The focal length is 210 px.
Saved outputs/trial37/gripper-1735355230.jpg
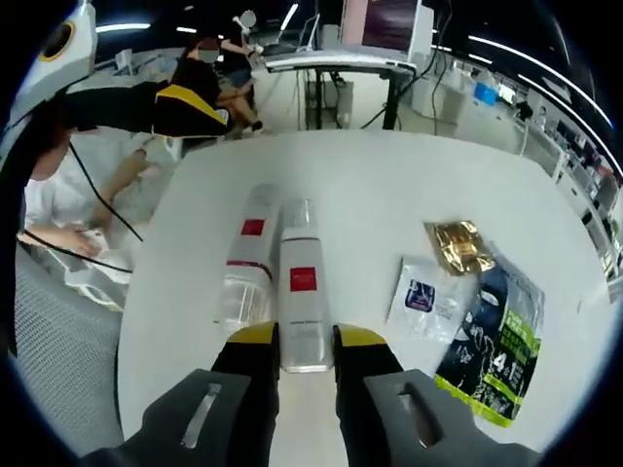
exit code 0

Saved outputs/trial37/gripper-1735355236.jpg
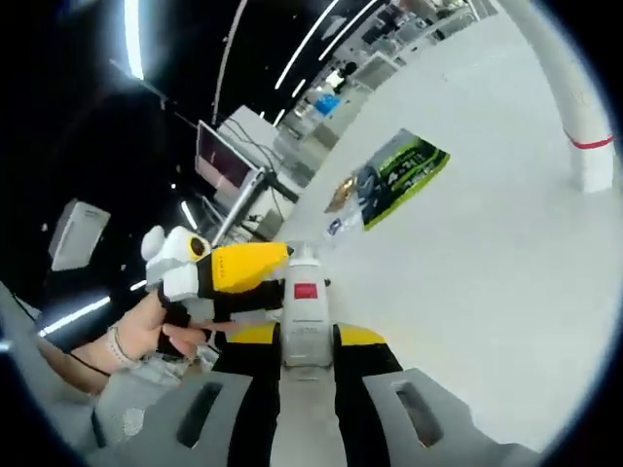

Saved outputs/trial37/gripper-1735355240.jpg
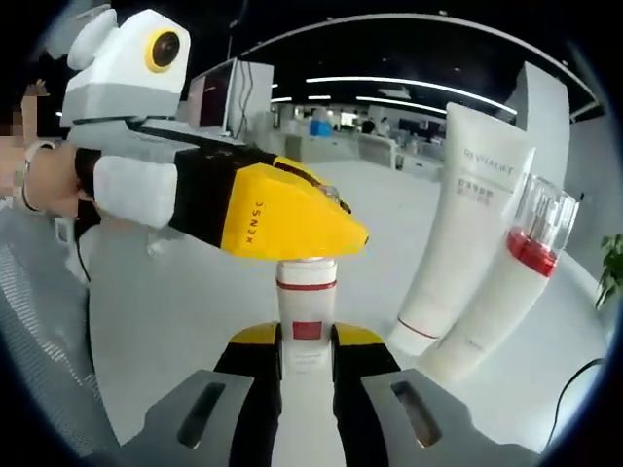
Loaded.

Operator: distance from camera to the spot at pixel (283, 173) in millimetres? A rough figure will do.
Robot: about 62 mm
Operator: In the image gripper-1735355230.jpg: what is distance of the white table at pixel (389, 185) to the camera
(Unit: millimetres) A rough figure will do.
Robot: about 218 mm
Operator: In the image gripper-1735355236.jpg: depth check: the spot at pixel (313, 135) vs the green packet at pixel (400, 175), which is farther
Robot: the spot at pixel (313, 135)
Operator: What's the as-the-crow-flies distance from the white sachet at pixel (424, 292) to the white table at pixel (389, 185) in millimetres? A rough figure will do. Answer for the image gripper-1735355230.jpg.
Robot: about 131 mm
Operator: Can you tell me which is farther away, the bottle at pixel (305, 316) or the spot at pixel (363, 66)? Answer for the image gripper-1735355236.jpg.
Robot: the spot at pixel (363, 66)
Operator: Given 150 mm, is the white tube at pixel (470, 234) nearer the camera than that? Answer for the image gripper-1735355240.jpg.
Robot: yes
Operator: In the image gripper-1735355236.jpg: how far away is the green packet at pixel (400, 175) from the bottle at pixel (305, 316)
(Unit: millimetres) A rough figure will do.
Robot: about 181 mm
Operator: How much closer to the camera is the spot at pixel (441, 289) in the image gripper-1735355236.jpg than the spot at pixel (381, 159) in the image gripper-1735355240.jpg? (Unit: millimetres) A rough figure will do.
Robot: 1699 mm
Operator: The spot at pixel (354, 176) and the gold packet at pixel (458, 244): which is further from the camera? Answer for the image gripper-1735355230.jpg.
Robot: the spot at pixel (354, 176)
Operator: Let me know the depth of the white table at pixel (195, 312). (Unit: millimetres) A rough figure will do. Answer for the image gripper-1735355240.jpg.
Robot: about 167 mm
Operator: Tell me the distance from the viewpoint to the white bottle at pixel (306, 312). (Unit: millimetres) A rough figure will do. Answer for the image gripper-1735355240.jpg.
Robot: about 93 mm
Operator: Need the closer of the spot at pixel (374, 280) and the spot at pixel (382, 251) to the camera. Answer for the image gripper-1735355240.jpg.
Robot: the spot at pixel (374, 280)
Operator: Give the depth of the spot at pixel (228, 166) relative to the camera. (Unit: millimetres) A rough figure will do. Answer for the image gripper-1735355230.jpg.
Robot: about 252 mm
